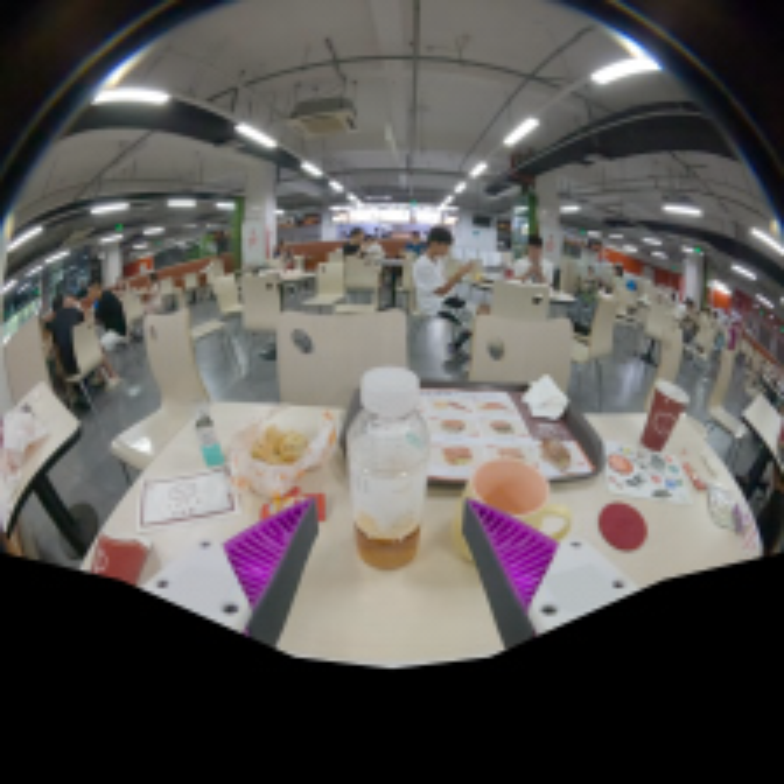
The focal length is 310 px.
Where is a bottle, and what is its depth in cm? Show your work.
Position in the image: (386, 442)
Endpoints: (351, 469), (425, 469)
Size in pixels = 425 - 351 = 74 px
Real size: about 5.6 cm
Depth = focal length * real size / size in pixels = 310 * 5.6 / 74 = 23.5 cm
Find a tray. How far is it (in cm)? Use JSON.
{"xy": [582, 428], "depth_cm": 46.5}
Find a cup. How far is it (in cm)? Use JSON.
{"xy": [516, 488], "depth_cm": 30.8}
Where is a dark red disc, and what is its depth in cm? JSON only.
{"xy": [621, 526], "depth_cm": 29.1}
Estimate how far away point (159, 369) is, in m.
1.045
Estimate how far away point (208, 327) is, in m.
2.387
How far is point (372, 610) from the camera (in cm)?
23.6
